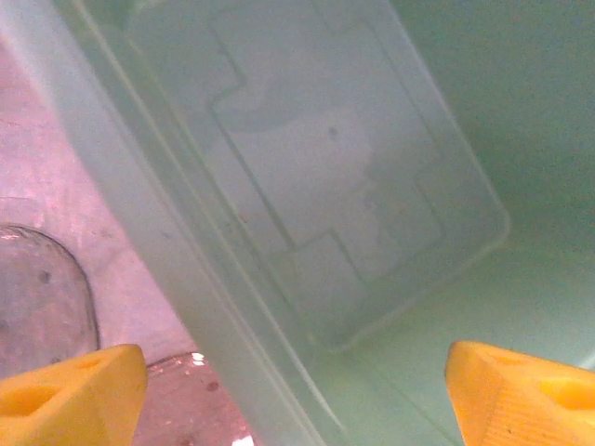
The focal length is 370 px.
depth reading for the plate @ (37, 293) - 0.257 meters
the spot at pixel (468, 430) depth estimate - 0.085 meters
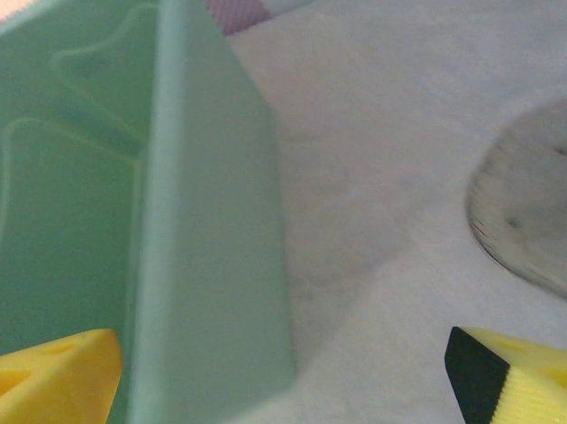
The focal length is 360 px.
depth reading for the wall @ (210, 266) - 0.194 meters
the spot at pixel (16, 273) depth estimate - 0.294 meters
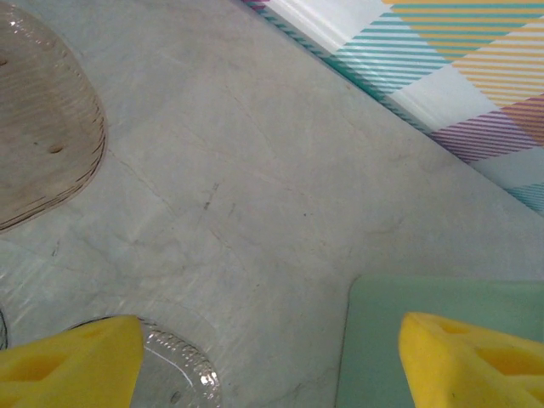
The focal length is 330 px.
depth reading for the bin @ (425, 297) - 0.247 meters
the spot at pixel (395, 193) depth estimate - 0.387 meters
